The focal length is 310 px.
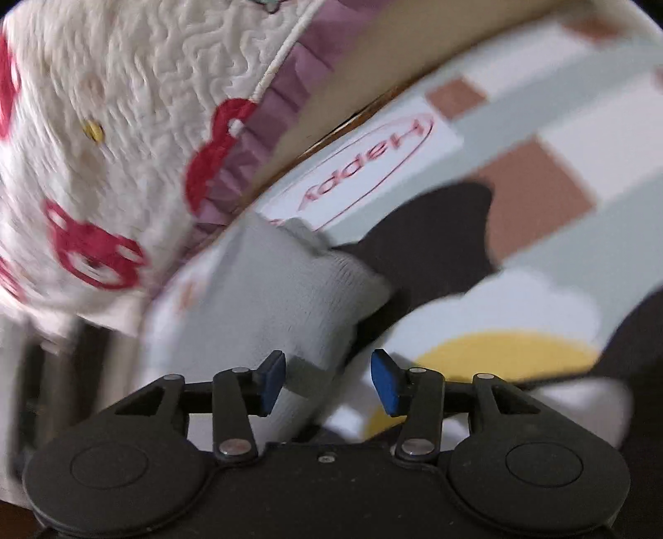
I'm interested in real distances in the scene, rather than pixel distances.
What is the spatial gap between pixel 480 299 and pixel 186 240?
42.9 cm

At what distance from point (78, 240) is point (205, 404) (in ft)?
1.708

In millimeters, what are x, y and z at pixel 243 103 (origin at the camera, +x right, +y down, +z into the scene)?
(-90, -199, 281)

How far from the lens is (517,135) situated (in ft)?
0.533

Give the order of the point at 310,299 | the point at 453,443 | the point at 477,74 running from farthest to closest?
the point at 477,74
the point at 310,299
the point at 453,443

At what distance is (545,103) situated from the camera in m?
0.152

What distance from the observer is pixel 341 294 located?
0.448 feet

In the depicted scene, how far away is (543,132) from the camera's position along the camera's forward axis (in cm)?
14.8

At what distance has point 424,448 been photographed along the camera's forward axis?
56 mm

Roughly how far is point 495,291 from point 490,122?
136 mm

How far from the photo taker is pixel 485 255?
0.154m

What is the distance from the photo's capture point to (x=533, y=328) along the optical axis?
12.1 cm

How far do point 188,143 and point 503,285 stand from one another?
352mm

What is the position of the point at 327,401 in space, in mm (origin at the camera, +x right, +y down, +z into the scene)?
(1, 67, 175)

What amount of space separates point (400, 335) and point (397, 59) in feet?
0.907

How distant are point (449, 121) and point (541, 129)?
0.081m

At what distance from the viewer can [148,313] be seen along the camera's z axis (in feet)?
1.744

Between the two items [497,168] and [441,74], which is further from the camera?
[441,74]

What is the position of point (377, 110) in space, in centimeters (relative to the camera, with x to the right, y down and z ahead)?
(5.4, -19.0, 28.7)

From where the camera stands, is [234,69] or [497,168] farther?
[234,69]

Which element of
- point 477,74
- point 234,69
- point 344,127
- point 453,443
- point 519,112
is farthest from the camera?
point 344,127

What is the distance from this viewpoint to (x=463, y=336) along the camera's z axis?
0.476 ft

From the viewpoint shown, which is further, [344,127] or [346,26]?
[344,127]
